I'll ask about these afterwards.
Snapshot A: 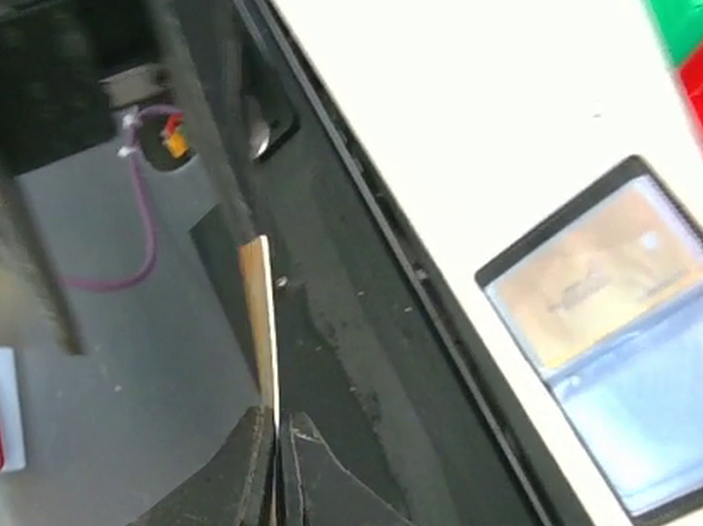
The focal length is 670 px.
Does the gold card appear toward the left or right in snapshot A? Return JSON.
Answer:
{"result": "right"}
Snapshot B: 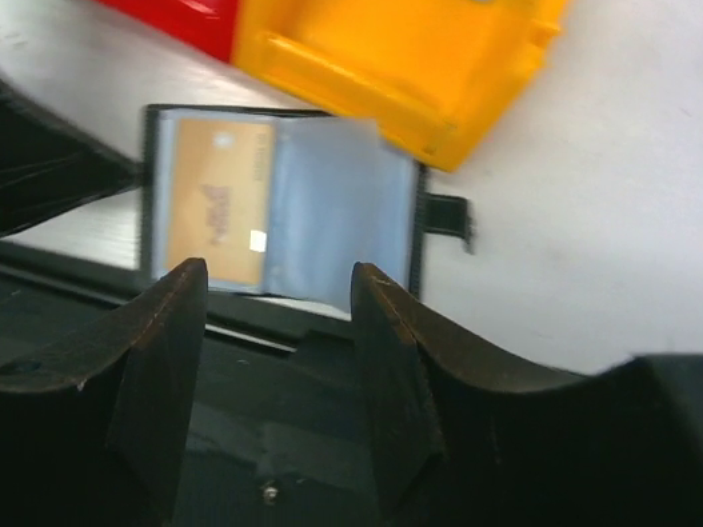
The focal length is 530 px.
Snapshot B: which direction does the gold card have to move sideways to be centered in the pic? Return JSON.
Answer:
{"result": "right"}
